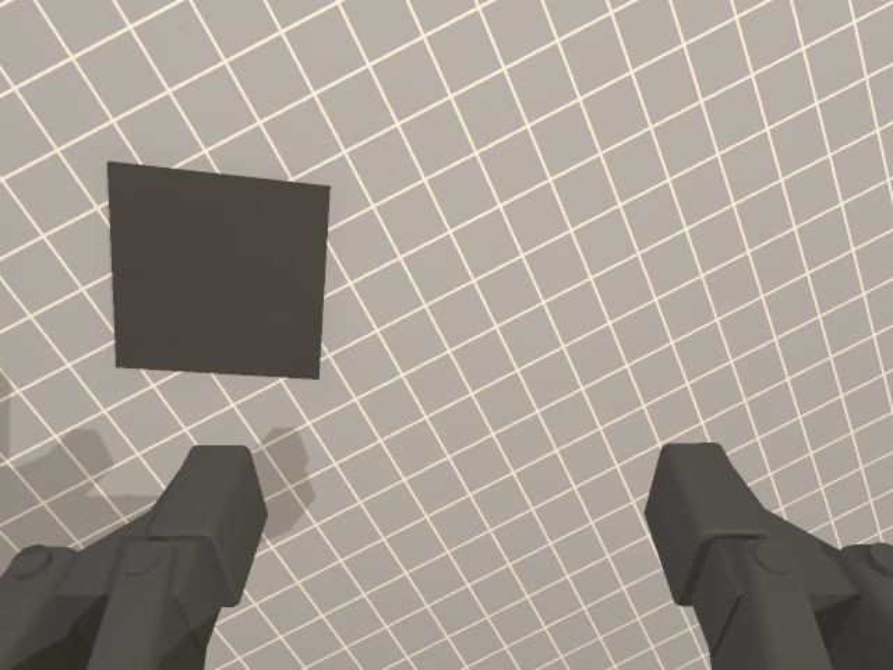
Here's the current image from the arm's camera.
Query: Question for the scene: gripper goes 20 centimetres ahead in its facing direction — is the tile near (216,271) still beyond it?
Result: No
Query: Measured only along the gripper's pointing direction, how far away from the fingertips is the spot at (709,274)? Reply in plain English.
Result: 17.5 centimetres in the pointing direction.
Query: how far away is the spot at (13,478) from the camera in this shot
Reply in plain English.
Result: 25.9 centimetres from the camera.
